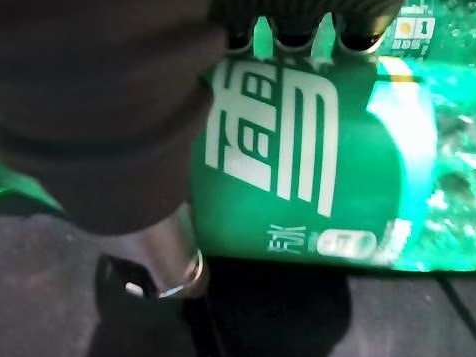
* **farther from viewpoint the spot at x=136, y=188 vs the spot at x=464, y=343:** the spot at x=464, y=343
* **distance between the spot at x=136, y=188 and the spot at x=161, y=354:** 8 cm
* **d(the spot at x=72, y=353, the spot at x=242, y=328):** 6 cm
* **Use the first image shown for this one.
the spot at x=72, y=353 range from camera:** 11 cm
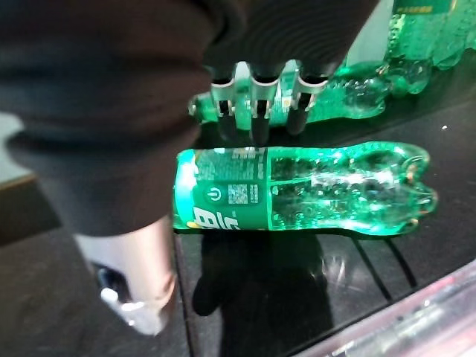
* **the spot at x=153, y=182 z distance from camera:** 6 cm
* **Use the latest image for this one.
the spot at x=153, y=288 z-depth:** 8 cm
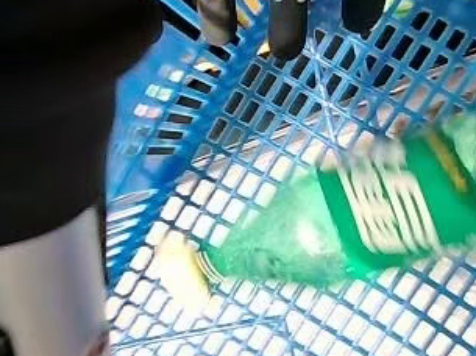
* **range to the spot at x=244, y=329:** 32 cm
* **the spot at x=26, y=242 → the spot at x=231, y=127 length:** 24 cm
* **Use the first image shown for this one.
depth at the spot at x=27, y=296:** 12 cm
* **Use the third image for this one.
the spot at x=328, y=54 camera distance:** 29 cm
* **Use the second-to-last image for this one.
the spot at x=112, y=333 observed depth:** 16 cm
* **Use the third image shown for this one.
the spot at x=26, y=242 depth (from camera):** 8 cm
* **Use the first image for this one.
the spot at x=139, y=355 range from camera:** 11 cm
